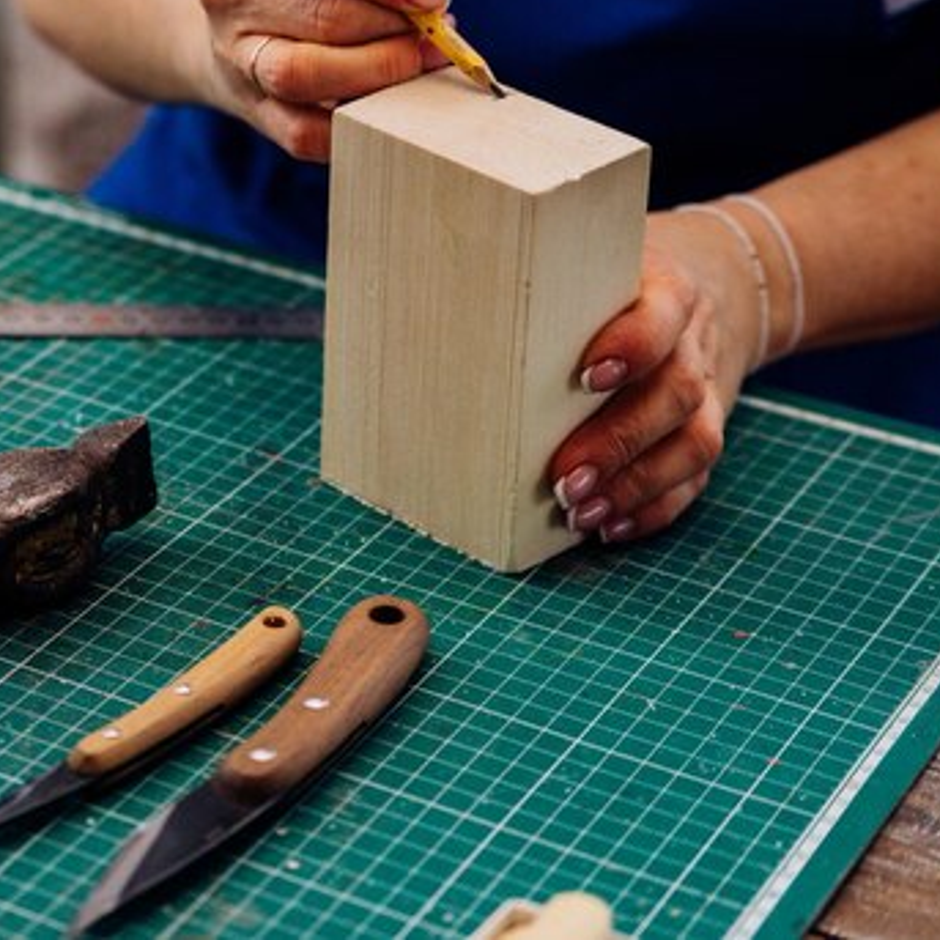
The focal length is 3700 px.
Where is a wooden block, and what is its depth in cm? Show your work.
Location: (470, 302)
Opposite edges: (448, 543), (491, 100)
Apparent size = √((491 - 448)² + (543 - 100)²) = 445 px
Real size ≈ 12.5 cm
Depth = focal length · real size / apparent size = 3700 · 12.5 / 445 = 103.9 cm
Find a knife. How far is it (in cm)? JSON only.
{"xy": [146, 727], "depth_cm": 95.3}
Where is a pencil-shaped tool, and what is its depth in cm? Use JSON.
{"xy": [417, 17], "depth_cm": 106.4}
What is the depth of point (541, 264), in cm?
100.4
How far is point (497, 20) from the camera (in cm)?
123.7
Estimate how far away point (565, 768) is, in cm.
96.9
